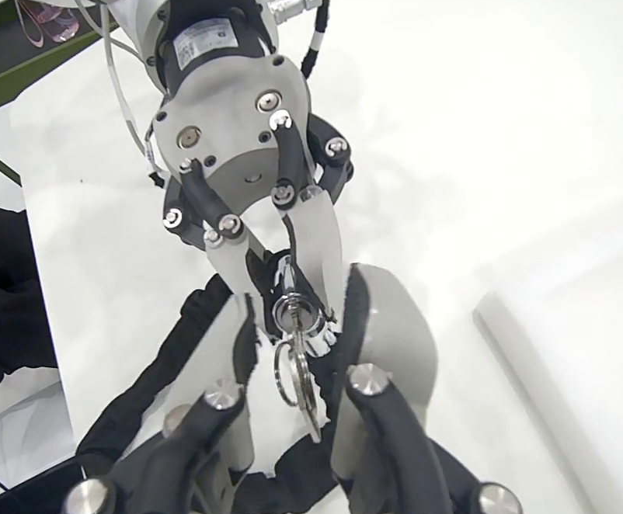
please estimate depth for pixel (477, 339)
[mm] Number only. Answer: 237
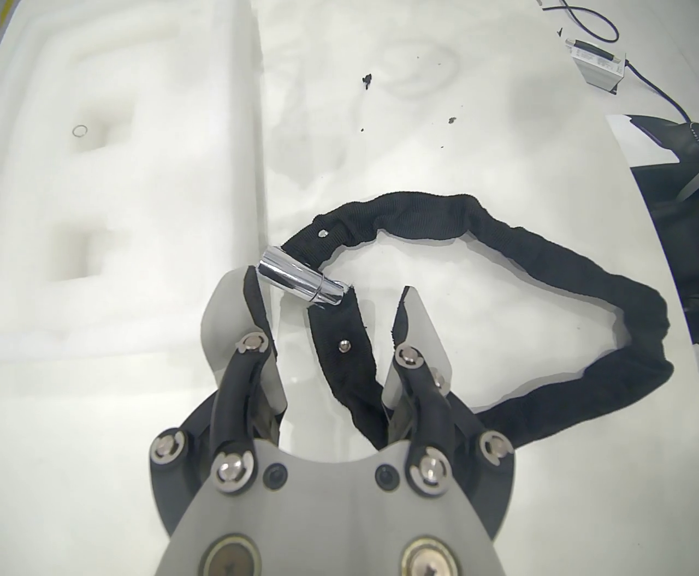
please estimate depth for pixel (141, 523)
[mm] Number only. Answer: 150
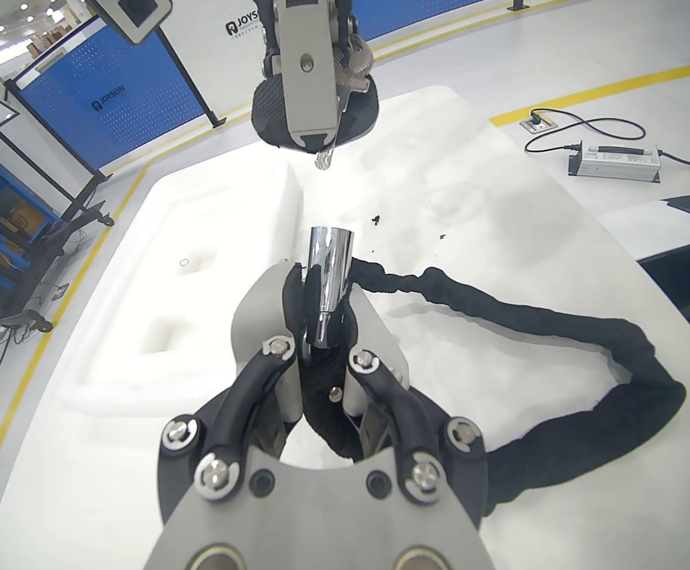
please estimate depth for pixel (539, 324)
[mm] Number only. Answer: 192
